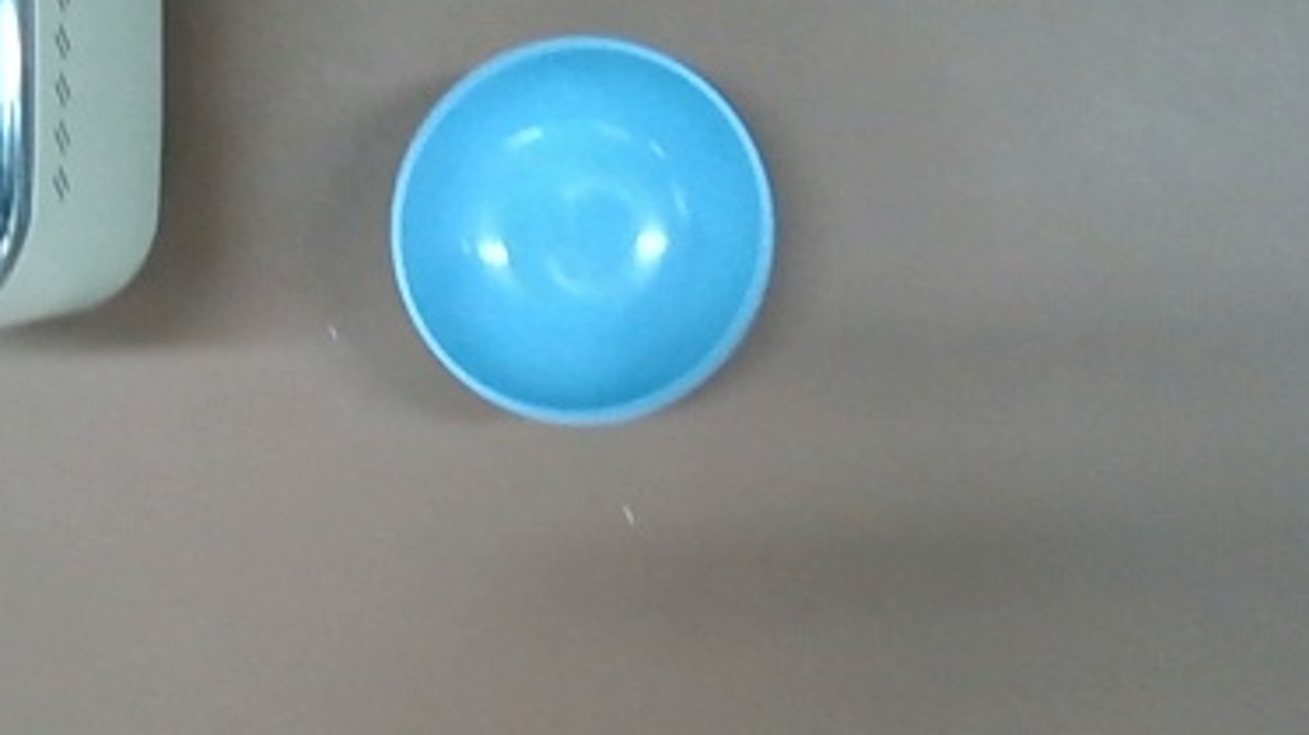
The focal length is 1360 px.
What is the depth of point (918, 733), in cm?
56.9
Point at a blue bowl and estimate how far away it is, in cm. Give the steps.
Location: (579, 218)
Endpoints: (582, 36), (582, 421)
Apparent size = 421 − 36 = 385 px
Physical size ≈ 13.7 cm
Distance from the camera = focal length × physical size ÷ apparent size = 1360 × 13.7 ÷ 385 = 48.4 cm
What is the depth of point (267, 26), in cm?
52.6
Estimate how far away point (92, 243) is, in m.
0.44
